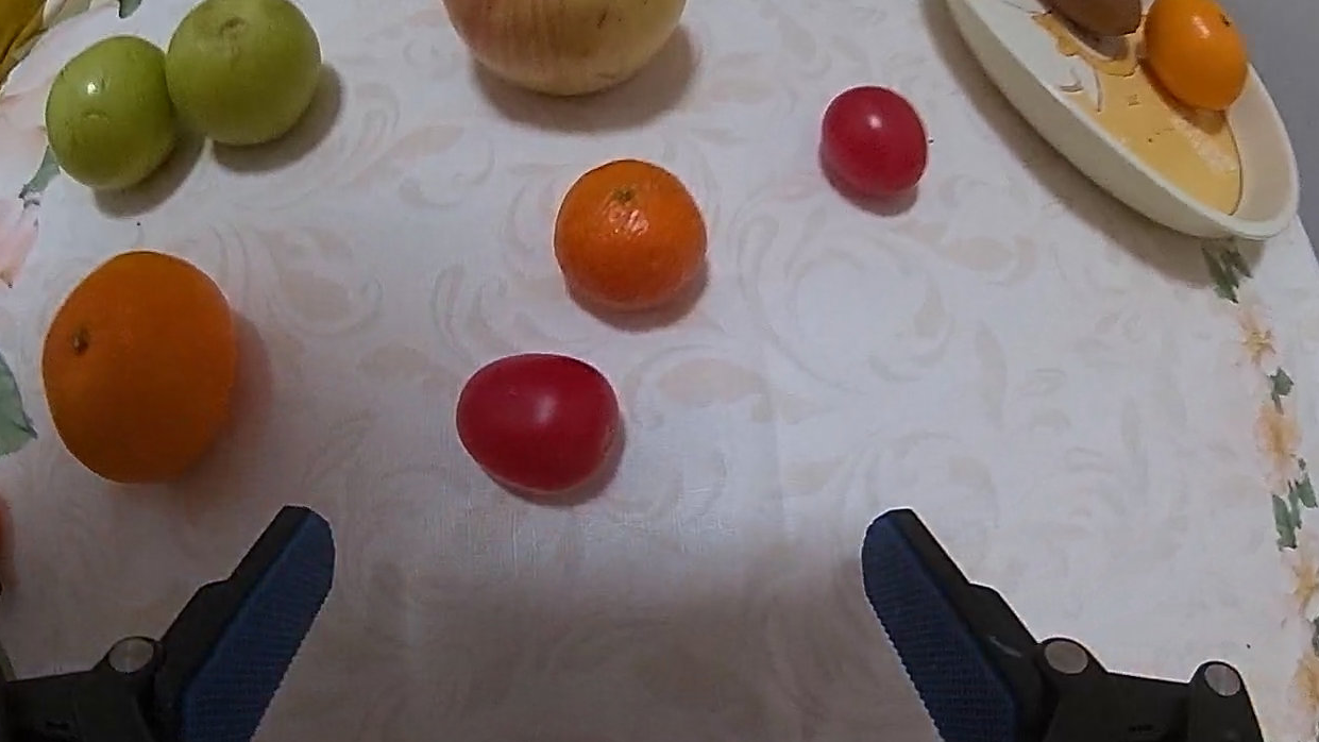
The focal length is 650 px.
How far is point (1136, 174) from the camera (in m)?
0.145
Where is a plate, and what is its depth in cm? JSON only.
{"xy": [1079, 124], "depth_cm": 15.1}
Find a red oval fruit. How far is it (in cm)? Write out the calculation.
Pixel: (536, 417)
Endpoints: (456, 424), (619, 424)
Size in the image = 619 - 456 = 163 px
Real size ≈ 3.5 cm
Distance = focal length × real size / size in the image = 650 × 3.5 / 163 = 14.0 cm
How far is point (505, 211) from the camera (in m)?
0.179
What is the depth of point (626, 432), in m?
0.153
